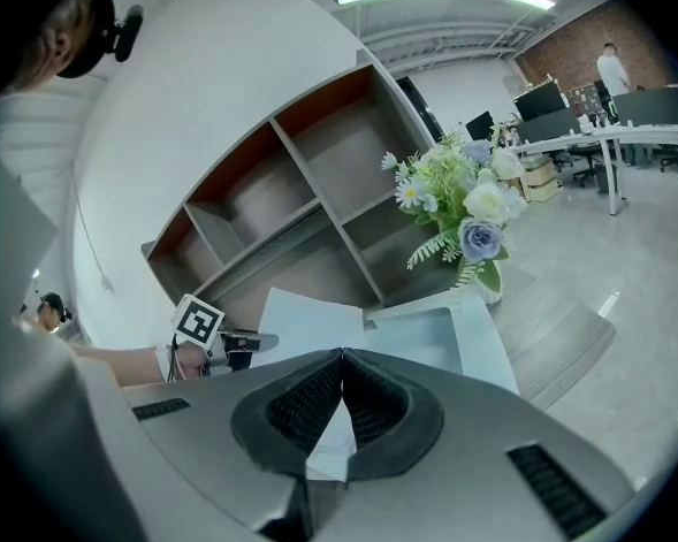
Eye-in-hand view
For this image, determine the depth of the sheet at pixel (305, 314). -> 366 mm
Which has the lower depth value, the point at pixel (437, 334) or point (213, 184)? -> The point at pixel (437, 334)
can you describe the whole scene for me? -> it's a fisheye view of a bright office-like room, with a dark gripper in the foreground over a table. a wooden shelf unit with empty compartments stands against a white wall, with a flower arrangement beside it. people are visible around the room, and there are desks with monitors and a brick wall in the back.
How far are the point at pixel (437, 334) and the sheet at pixel (305, 314) from each other? -> 269 mm
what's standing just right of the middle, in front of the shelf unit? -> it's a bunch of flowers with white and purple blooms and green leaves.
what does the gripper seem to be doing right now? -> it looks like it's handling a pale, flat, paper-like item on the table.
